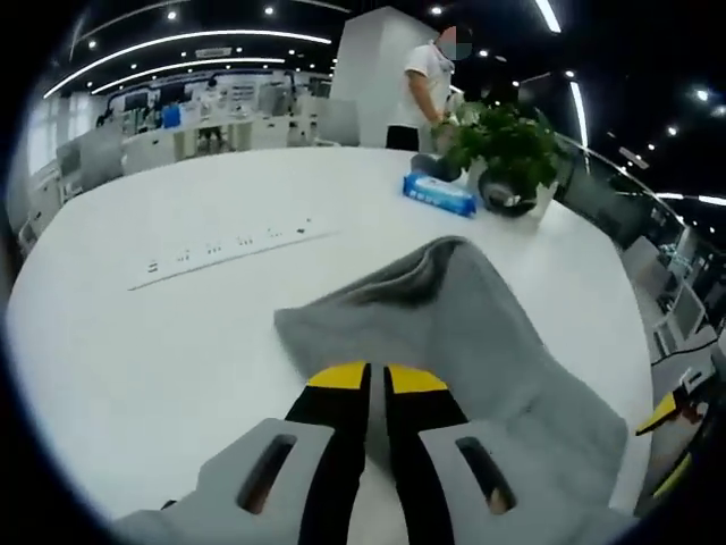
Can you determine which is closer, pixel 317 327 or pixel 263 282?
pixel 317 327

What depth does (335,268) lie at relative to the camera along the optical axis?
0.258 meters

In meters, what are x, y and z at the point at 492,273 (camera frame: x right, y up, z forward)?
(0.100, -0.008, 0.184)

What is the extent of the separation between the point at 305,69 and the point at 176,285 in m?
6.091

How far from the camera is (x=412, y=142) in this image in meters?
1.320

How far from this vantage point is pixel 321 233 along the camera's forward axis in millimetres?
312

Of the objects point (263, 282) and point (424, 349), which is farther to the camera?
point (263, 282)

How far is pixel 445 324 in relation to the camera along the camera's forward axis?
6.95 inches

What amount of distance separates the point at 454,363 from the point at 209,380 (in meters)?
0.177

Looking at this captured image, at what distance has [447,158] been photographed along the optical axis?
0.532m

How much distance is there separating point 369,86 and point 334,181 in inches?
115.71

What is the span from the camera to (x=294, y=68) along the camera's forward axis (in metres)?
4.014

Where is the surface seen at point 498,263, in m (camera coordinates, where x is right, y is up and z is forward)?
(0.196, -0.001, 0.341)

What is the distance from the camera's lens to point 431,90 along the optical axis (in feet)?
3.898

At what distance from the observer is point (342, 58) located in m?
2.723

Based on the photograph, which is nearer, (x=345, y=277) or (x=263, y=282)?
(x=263, y=282)

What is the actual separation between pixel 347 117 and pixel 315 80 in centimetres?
390.8

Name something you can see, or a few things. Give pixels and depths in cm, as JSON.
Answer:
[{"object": "person", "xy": [422, 78], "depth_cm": 103.6}, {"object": "blue wipes pack", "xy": [440, 195], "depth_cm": 47.9}, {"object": "potted plant", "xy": [511, 125], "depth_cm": 44.5}, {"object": "towel", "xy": [477, 329], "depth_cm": 16.4}, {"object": "socket strip", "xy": [233, 241], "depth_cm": 26.2}]
